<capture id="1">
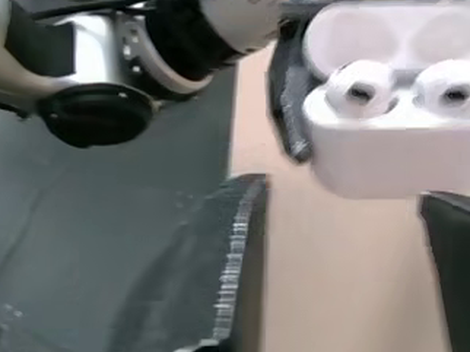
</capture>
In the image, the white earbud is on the right.
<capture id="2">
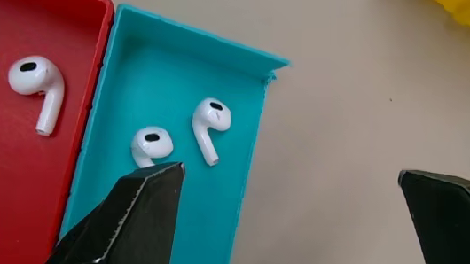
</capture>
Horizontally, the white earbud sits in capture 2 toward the left.
